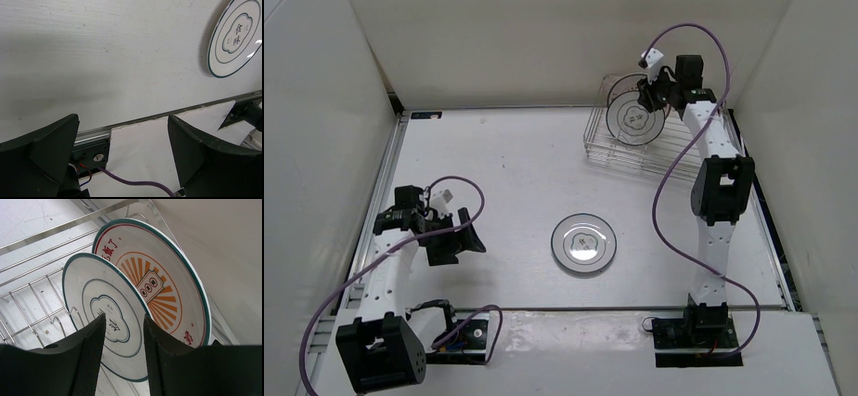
1. pointing line of jaws within 2 centimeters of the orange-patterned plate at column 164, row 281
Return a boolean.
false
2. Would a 7 centimeters advance of the TCP along its approach vector fall short of the orange-patterned plate at column 164, row 281? Return a boolean.
false
